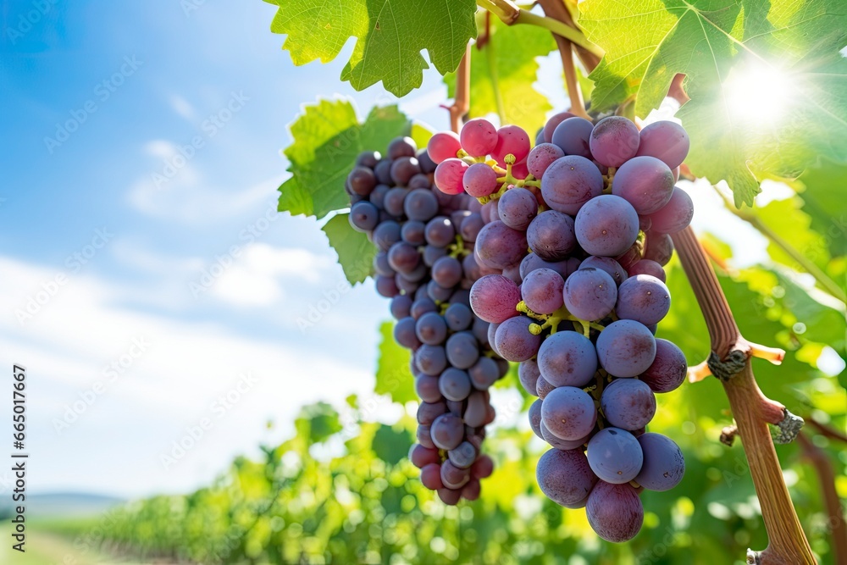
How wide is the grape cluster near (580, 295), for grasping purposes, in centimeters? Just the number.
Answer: 6.1
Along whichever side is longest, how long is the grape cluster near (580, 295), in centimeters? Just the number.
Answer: 13.8
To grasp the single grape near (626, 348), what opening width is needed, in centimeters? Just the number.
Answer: 1.7
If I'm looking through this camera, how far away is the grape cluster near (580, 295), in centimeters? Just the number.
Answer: 21.9
